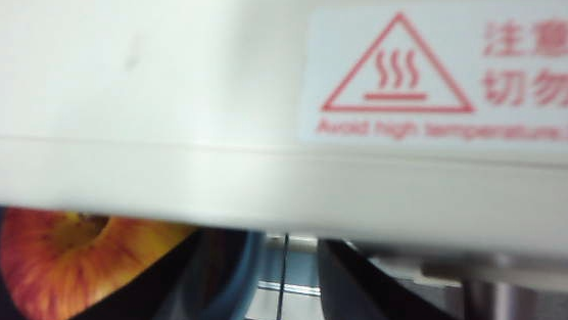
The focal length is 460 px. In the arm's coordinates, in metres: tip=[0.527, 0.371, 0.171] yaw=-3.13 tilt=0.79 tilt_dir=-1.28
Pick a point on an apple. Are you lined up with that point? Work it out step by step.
Apple: at (65, 261)
Where the gripper would land if it went straight down: (266, 240)
Gap right in the image ~ -0.066 m
Gap up in the image ~ -0.004 m
Image right, in the arm's axes = (cos(yaw), sin(yaw)) = (cos(-3.13), sin(-3.13)) = (-1.000, -0.012)
Image up, in the arm's axes = (-sin(yaw), cos(yaw)) = (0.012, -1.000)
Move = gap right * image right + gap up * image up = -0.066 * (-1.000, -0.012) + (-0.004) * (0.012, -1.000) = (0.066, 0.005) m
Goal = tip + move = (0.527, 0.371) + (0.066, 0.005) = (0.593, 0.376) m
Distance to move = sqrt(0.066**2 + 0.005**2) = 0.066 m
Lined up (within 0.02 m)? 0.066 >= 0.02, so no
